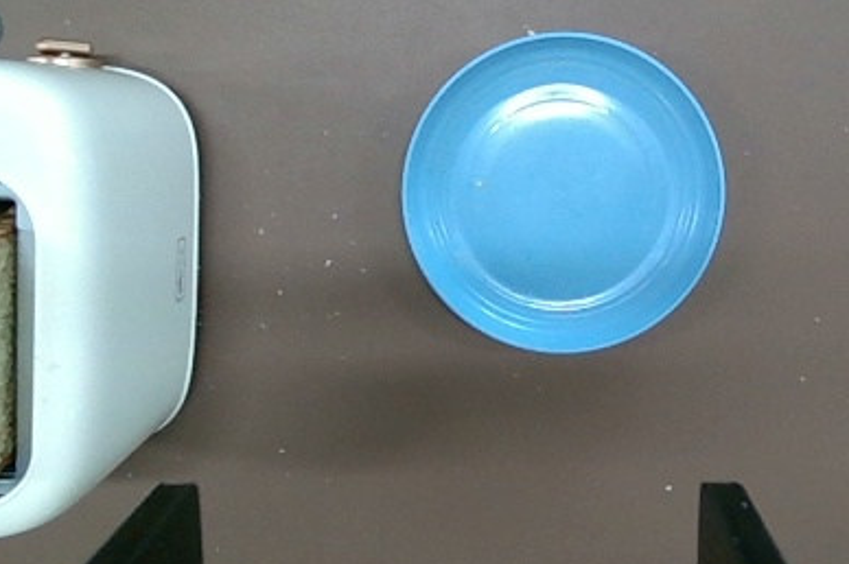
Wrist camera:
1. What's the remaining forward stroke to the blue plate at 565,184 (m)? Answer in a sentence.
Counting only the direction the gripper points, the blue plate at 565,184 is ahead of the jaw tips by 0.380 m.
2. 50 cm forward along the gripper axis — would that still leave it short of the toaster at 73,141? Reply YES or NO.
NO
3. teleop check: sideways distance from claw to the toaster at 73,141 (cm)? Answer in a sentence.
For the fingers to line up with the toaster at 73,141, the hand should shift 18.6 cm left.
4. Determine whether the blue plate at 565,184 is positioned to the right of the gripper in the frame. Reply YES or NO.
YES
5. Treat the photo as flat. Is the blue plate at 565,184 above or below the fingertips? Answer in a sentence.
In the photo, the blue plate at 565,184 is above the fingertips.
